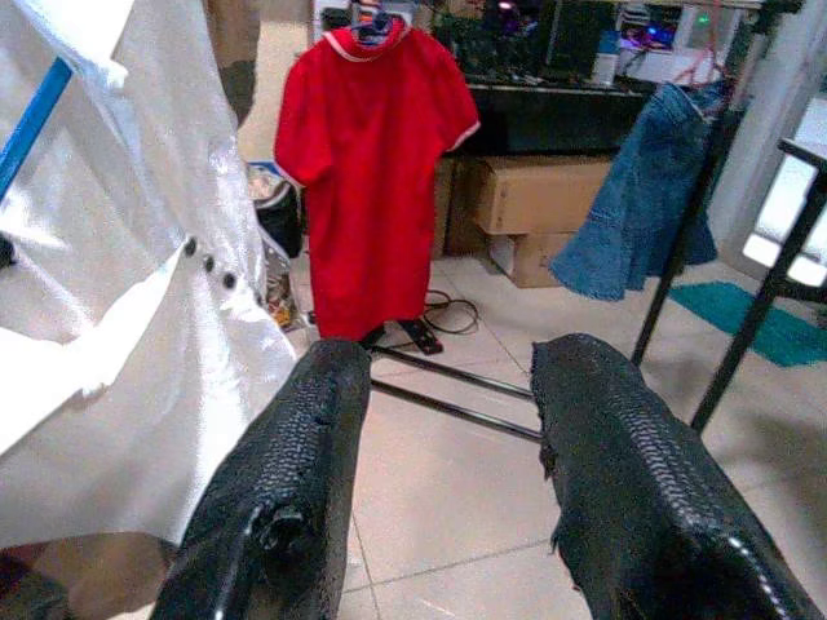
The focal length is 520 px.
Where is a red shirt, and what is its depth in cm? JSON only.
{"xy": [375, 155], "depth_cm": 105.4}
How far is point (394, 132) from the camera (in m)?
1.068
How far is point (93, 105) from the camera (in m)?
0.264
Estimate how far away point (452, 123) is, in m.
1.081
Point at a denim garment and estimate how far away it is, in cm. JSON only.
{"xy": [648, 195], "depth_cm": 81.9}
